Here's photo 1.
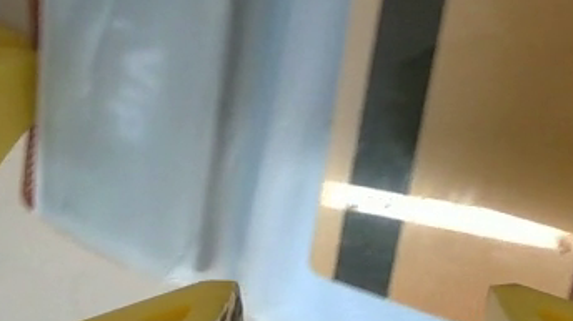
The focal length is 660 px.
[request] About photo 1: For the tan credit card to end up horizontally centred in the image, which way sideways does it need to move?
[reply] Left
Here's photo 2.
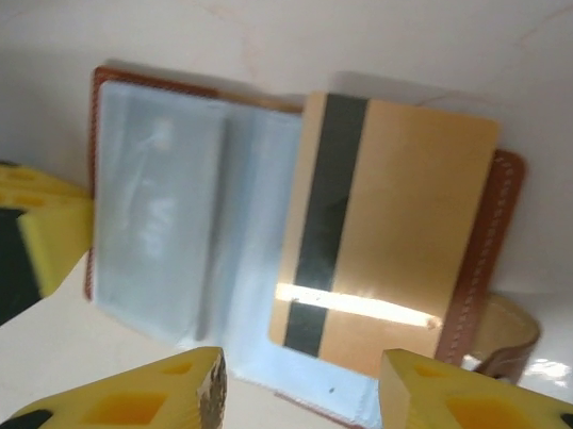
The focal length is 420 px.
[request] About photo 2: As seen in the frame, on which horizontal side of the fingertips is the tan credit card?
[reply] Right
